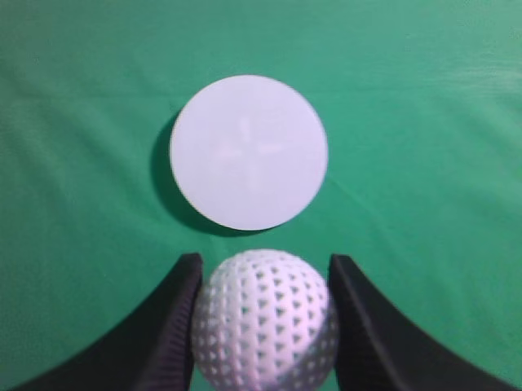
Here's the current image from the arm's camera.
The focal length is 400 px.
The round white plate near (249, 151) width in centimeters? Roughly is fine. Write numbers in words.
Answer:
twelve centimetres
